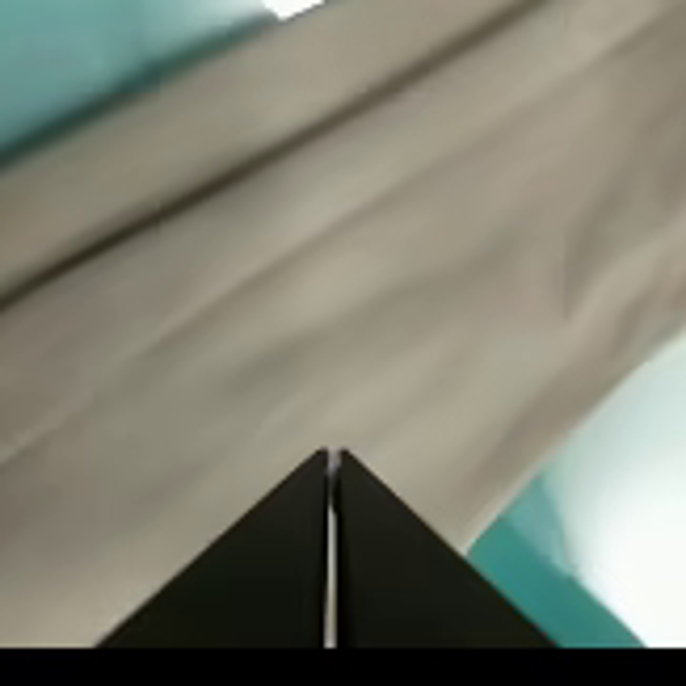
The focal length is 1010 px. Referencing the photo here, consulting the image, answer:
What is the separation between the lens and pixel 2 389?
215 millimetres

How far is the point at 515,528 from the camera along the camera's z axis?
1.148 ft

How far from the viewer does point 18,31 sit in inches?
8.03

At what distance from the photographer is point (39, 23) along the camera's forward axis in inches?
8.12

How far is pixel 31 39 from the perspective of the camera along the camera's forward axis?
0.206 metres

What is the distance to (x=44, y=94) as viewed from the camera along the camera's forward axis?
0.689 ft
